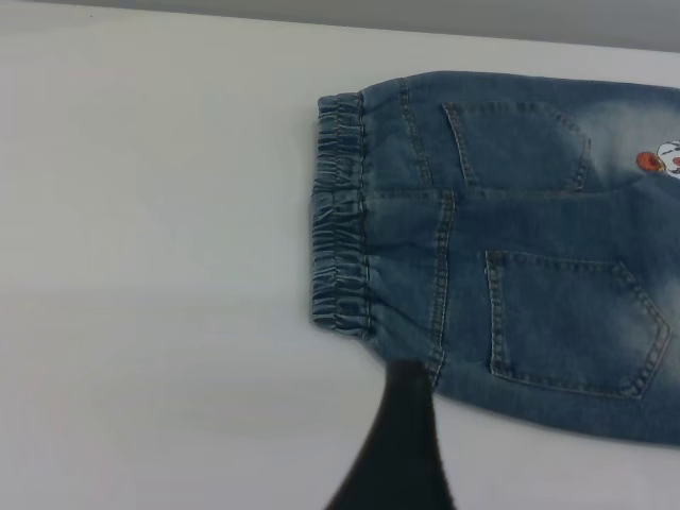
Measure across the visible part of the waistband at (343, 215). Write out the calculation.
Physical size ≈ 4.0 cm
Edges: (313, 216), (362, 215)
Size in pixels = √((362 − 313)² + (216 − 215)²) = 49 px
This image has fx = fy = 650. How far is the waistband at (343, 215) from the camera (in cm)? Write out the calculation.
Distance = focal length × physical size ÷ size in pixels = 650 × 4.0 ÷ 49 = 53.1 cm
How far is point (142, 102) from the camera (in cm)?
60.5
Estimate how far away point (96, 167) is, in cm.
55.2
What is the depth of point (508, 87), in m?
0.658
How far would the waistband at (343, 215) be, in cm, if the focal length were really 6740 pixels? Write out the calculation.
Distance = focal length × physical size ÷ size in pixels = 6740 × 4.0 ÷ 49 = 550.2 cm
